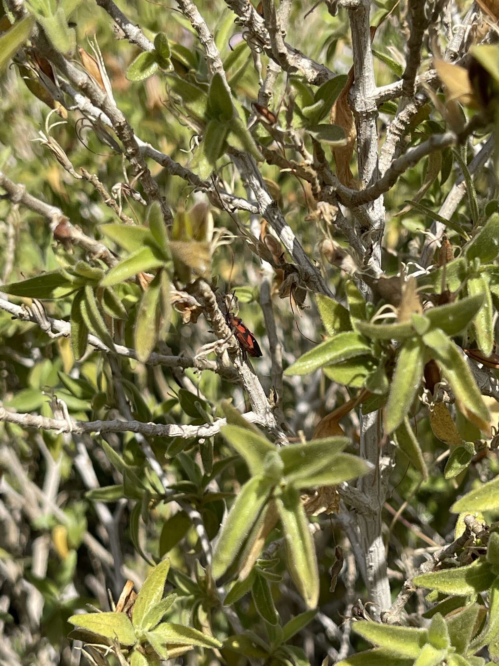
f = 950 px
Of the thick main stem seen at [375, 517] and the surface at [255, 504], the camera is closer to the surface at [255, 504].
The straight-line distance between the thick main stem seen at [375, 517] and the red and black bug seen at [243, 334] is 5 cm.
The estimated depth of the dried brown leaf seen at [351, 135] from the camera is 22 cm.
